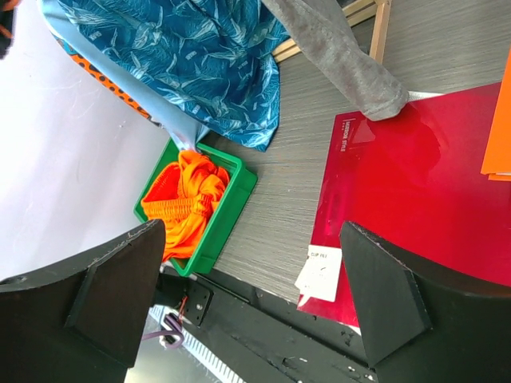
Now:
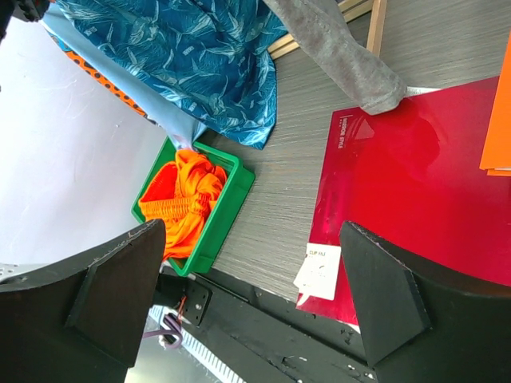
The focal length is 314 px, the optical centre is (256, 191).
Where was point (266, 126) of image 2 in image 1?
[269, 128]
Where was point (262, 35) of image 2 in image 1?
[266, 40]
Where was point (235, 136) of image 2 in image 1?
[238, 138]
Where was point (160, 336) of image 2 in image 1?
[161, 336]
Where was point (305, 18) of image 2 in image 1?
[308, 26]
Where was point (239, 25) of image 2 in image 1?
[241, 31]
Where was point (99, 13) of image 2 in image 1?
[103, 19]
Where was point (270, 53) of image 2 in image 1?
[274, 56]
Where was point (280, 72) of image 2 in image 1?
[284, 75]
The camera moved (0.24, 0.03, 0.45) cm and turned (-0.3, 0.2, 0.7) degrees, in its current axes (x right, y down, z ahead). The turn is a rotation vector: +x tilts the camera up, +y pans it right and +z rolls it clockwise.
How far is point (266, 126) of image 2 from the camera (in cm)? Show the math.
In image 1: (269, 128)
Lens distortion: small
With the camera's turn undone = (269, 128) rotated by (0.3, -0.2, -0.7) degrees = (267, 126)
Parallax in x = 267 - 266 = 1 px, too small to triangulate
Depth by eye ≈ 63.8 cm
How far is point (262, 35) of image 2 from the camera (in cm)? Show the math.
In image 1: (266, 40)
Lens distortion: small
With the camera's turn undone = (266, 40) rotated by (0.3, -0.2, -0.7) degrees = (263, 38)
Parallax in y = 38 - 35 = 3 px, too small to triangulate
Depth by eye ≈ 68.0 cm
